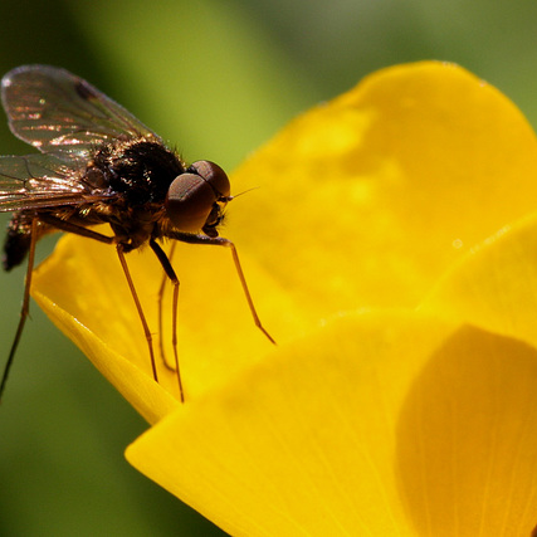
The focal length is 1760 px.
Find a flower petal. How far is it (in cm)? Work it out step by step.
Location: (320, 225)
Edge pixels: (82, 346), (523, 120)
Size in the image = √((523 − 82)² + (346 − 120)²) = 496 px
Actual size ≈ 1.1 cm
Distance = focal length × actual size / size in the image = 1760 × 1.1 / 496 = 3.9 cm
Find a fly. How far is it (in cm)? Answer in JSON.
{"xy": [81, 186], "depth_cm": 4.1}
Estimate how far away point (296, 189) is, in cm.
4.2
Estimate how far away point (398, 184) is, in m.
0.041
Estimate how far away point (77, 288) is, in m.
0.037
